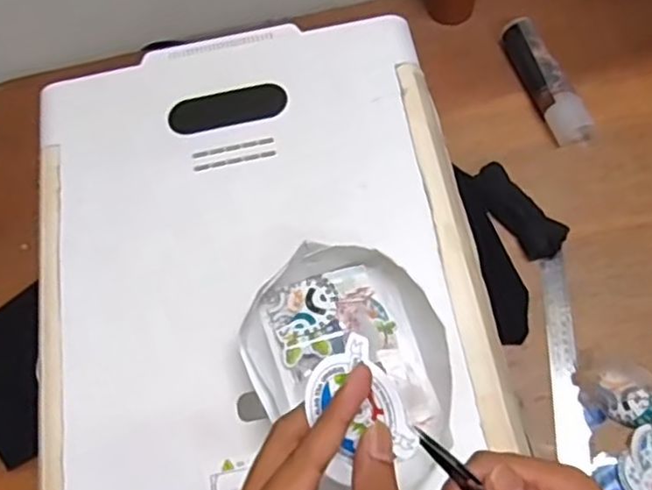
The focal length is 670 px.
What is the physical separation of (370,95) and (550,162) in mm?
269

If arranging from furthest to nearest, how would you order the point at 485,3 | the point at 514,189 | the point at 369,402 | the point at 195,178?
the point at 485,3 > the point at 514,189 > the point at 195,178 > the point at 369,402

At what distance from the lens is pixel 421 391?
54.9cm

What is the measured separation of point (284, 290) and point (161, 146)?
0.209 m

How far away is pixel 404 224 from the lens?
0.612 m

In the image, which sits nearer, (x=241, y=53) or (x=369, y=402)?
(x=369, y=402)

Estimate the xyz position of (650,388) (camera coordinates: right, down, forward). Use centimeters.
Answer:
(33.4, 14.8, 67.7)

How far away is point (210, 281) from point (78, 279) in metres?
0.125

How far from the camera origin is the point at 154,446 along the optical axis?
56.6 centimetres

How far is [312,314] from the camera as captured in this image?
570mm

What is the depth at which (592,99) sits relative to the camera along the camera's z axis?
0.832 meters

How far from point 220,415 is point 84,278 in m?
0.184

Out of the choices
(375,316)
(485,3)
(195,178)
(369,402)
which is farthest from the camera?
(485,3)

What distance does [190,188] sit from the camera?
656 millimetres

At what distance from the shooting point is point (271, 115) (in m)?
0.675

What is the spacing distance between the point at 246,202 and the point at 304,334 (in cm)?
15.3

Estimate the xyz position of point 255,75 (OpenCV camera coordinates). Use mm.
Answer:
(-74, -176, 693)

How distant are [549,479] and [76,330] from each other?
43.7 centimetres

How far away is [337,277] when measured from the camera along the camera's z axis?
58.9 cm

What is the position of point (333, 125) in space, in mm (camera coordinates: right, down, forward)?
(7, -118, 659)

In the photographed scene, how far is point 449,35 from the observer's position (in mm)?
953

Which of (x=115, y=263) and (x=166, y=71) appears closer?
(x=115, y=263)
